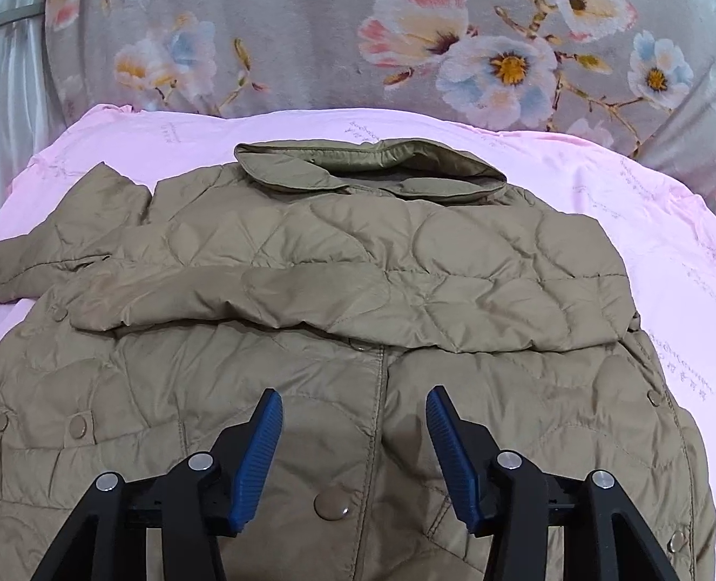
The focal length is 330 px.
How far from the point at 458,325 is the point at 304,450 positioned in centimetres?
10.6

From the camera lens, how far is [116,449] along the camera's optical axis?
112 mm

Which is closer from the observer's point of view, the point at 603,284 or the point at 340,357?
the point at 340,357

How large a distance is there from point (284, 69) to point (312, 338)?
1.788 ft

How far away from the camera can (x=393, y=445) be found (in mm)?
126

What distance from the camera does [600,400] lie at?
0.140 m

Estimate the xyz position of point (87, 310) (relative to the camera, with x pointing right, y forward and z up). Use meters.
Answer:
(-0.176, 0.166, -0.009)

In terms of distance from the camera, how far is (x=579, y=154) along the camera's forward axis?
0.480 m

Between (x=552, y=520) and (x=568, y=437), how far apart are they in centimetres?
8.6

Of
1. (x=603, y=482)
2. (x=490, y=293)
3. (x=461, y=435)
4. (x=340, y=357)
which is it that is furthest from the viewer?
(x=490, y=293)

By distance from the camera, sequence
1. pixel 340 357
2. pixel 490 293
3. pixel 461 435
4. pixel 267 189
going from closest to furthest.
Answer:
1. pixel 461 435
2. pixel 340 357
3. pixel 490 293
4. pixel 267 189

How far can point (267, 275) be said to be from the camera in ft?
0.624

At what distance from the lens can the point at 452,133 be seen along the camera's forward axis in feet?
1.577

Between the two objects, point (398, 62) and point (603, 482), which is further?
point (398, 62)

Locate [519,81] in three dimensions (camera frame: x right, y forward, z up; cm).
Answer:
(27.8, 44.9, 36.8)

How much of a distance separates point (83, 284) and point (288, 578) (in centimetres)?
24.4

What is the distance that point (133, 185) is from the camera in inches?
12.34

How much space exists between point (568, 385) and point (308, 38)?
595 millimetres

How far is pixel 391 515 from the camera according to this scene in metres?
0.103

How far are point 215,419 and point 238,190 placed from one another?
0.793ft

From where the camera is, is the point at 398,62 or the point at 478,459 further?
the point at 398,62

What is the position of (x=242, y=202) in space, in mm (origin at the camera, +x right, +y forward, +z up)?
(-104, 286, 81)

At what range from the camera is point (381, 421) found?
0.440 ft
